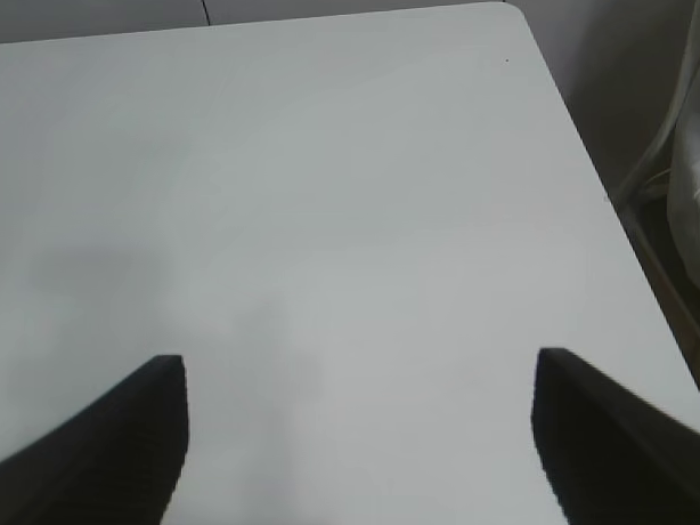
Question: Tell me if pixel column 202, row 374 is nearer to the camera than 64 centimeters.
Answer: Yes

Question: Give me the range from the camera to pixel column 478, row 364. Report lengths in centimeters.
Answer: 37.5 centimeters

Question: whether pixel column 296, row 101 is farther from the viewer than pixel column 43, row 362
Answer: Yes

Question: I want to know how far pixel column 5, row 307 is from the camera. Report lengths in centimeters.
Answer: 39.9 centimeters

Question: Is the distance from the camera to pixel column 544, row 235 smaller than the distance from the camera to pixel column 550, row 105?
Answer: Yes

